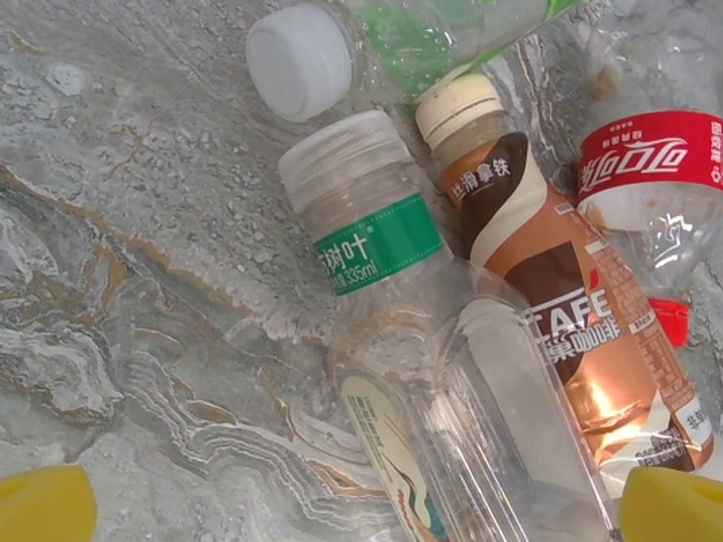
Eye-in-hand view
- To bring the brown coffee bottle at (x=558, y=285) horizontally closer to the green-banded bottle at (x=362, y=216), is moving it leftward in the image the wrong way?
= no
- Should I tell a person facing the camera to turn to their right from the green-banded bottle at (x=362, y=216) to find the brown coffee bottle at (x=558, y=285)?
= no
